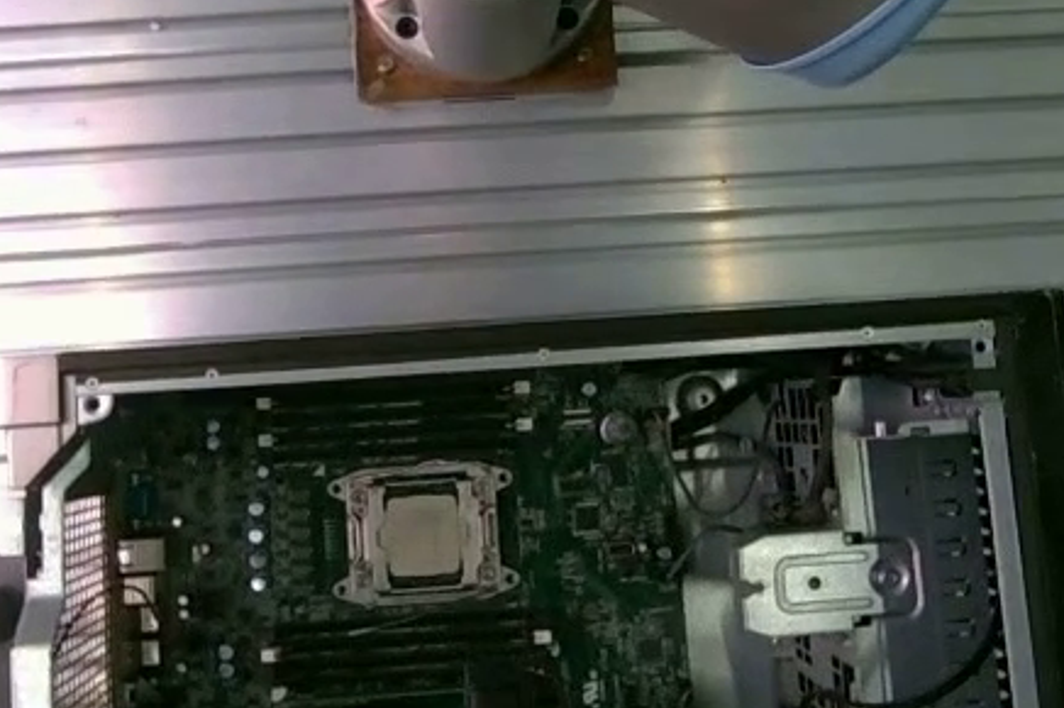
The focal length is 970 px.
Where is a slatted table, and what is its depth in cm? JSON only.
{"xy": [167, 81], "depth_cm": 59.2}
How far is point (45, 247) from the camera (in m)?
0.580
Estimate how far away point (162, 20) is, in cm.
59.7
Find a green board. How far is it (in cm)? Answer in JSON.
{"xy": [616, 533], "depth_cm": 54.5}
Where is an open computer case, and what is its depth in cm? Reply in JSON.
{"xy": [1035, 450], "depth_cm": 40.0}
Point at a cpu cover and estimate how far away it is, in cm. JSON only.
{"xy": [364, 538], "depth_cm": 53.5}
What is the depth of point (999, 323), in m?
0.407
